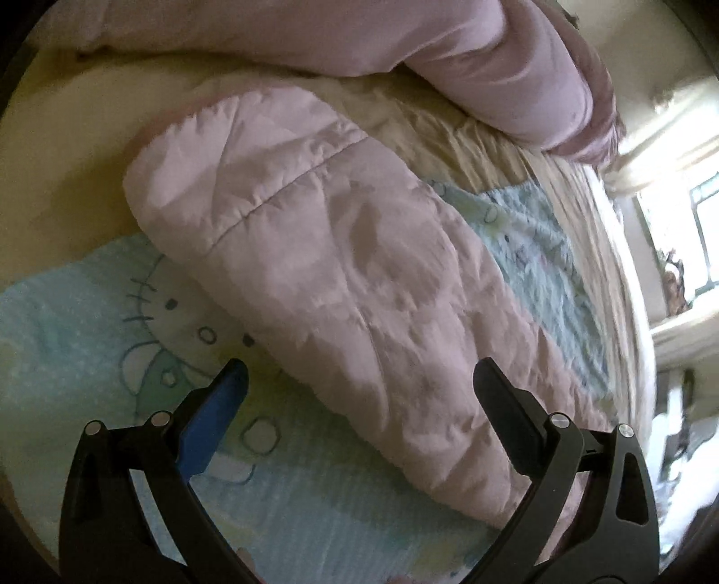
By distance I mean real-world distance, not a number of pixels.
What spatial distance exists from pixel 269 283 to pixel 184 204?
51 mm

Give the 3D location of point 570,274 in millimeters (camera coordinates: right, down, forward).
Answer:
(322, -18, 332)

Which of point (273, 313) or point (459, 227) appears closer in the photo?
point (273, 313)

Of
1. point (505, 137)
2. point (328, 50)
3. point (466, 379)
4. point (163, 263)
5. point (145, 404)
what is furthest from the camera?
point (505, 137)

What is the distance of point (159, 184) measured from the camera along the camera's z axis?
0.088 m

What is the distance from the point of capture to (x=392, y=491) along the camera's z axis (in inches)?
5.10

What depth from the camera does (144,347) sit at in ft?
0.319

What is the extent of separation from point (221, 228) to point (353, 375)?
7.7 centimetres

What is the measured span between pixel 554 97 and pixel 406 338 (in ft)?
1.239

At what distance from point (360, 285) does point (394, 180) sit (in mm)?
76

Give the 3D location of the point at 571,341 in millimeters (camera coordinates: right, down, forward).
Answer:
(287, 74, 289)

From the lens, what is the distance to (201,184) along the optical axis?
9.9 cm

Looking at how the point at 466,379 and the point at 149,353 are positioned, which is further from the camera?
the point at 466,379

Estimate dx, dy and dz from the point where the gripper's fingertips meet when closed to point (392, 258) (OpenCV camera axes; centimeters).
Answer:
(1.6, -4.9, 0.2)

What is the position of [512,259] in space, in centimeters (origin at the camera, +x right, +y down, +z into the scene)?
(15.9, -2.8, 25.5)

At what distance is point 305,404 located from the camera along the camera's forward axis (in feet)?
0.419

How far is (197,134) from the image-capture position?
0.100 metres

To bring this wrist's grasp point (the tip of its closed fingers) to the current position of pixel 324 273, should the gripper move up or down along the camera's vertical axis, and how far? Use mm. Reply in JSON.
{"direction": "up", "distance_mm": 40}

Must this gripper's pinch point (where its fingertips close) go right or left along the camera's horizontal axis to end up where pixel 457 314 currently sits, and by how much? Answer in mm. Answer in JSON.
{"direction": "right", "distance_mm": 54}

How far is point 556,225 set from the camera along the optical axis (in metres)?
0.334

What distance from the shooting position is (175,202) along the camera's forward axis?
0.092 meters

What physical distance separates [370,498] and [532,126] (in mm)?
465

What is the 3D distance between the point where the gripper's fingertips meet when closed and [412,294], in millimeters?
40

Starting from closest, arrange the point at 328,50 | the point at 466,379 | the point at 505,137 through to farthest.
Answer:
1. the point at 466,379
2. the point at 328,50
3. the point at 505,137

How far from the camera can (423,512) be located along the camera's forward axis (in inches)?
5.19

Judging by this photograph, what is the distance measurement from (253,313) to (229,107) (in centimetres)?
10.9

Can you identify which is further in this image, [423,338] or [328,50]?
[328,50]
